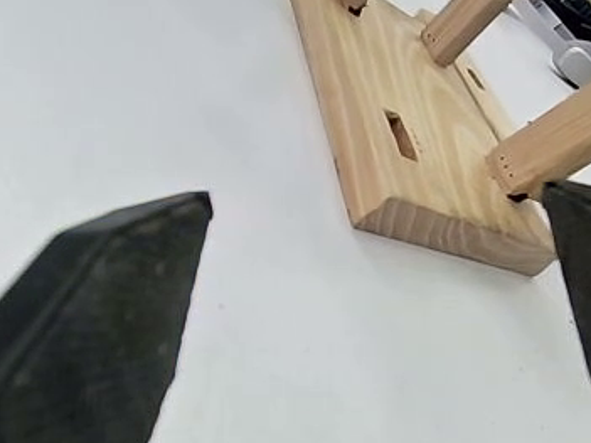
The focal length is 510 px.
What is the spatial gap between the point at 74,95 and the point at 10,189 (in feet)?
0.165

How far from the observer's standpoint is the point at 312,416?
160 mm

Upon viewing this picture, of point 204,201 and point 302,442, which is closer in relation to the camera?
point 204,201

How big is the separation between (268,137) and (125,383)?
0.175 metres

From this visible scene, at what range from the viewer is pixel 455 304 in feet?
0.780

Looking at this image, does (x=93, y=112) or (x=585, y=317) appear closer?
(x=585, y=317)

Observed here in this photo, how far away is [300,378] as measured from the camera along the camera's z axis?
0.544 feet

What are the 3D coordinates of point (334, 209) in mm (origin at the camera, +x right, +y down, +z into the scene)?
(18, -6, 232)

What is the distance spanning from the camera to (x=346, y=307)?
0.644 ft

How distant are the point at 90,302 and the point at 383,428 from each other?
132 mm

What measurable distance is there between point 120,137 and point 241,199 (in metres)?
0.049

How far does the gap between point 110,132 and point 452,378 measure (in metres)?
0.160

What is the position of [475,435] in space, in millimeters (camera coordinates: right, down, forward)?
(68, 80, 191)

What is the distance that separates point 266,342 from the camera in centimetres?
16.7

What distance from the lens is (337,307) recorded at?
0.193 meters

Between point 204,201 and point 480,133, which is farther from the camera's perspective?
point 480,133

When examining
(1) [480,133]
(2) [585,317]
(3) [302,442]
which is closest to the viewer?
(2) [585,317]

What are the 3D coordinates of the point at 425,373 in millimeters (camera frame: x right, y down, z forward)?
(50, 58, 197)

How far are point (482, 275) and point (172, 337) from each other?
0.219 metres

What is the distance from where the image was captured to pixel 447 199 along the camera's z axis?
0.241 m

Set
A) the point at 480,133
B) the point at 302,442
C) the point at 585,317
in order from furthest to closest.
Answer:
1. the point at 480,133
2. the point at 302,442
3. the point at 585,317

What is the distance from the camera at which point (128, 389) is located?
75 mm

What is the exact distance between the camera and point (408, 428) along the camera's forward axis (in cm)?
17.7
